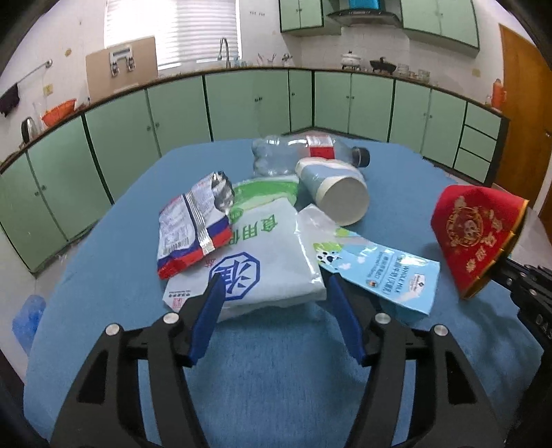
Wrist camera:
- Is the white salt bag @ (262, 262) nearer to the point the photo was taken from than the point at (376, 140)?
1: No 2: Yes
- 2
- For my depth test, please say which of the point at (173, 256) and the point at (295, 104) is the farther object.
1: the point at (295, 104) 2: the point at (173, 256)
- 1
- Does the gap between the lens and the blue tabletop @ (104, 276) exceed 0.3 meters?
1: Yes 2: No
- 2
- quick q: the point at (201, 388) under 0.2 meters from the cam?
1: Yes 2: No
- 1
